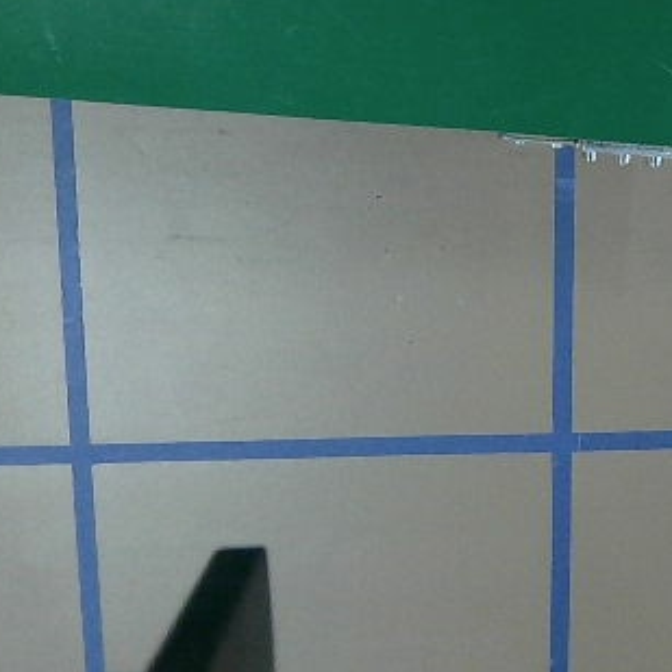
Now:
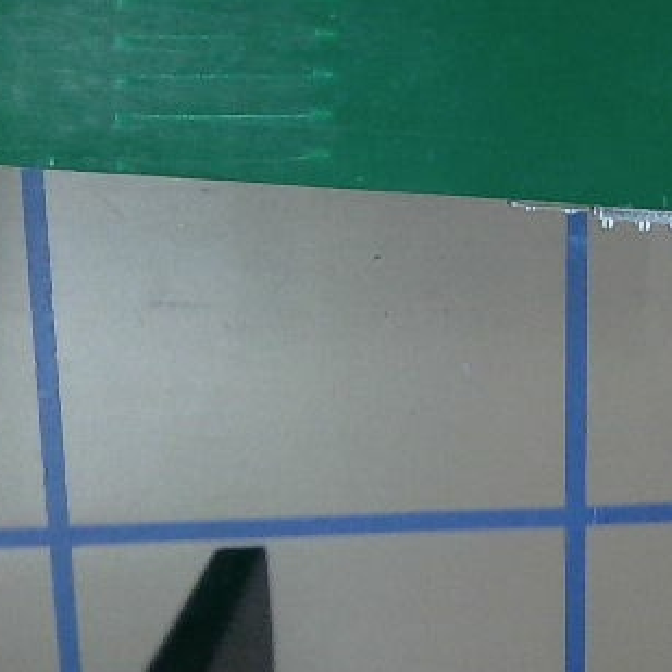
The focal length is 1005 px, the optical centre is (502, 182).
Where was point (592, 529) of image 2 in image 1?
[578, 455]
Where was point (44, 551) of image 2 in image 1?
[67, 467]
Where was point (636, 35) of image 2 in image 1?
out of view
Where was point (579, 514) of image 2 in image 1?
[565, 440]
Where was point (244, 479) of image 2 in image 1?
[253, 403]
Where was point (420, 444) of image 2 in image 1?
[417, 372]
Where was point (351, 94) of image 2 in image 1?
[356, 33]
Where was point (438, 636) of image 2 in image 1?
[432, 554]
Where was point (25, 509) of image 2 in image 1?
[49, 428]
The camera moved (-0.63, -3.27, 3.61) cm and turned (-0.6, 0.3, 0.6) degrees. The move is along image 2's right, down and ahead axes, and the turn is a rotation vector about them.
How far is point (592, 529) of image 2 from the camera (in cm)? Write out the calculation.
Match in image 1: (578, 455)
Lens distortion: small
With the camera's turn undone = (578, 455) rotated by (0.6, -0.3, -0.6) degrees = (575, 443)
Parallax in y = 443 - 529 = -86 px
Pixels from centre = 443 - 182 = 261 px
Depth = (focal length · move down - pixels from centre · move ahead) / parallax = (1005 · (-3.27) - 261 · 3.61) / (-86) = (-3286.35 - 942.21) / (-86) = -4228.56 / (-86) = 49.2 cm
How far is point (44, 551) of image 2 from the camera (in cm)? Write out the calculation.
Match in image 1: (67, 467)
Lens distortion: small
With the camera's turn undone = (67, 467) rotated by (0.6, -0.3, -0.6) degrees = (65, 461)
Parallax in y = 461 - 551 = -90 px
Pixels from centre = 461 - 182 = 279 px
Depth = (focal length · move down - pixels from centre · move ahead) / parallax = (1005 · (-3.27) - 279 · 3.61) / (-90) = (-3286.35 - 1007.19) / (-90) = -4293.54 / (-90) = 47.7 cm
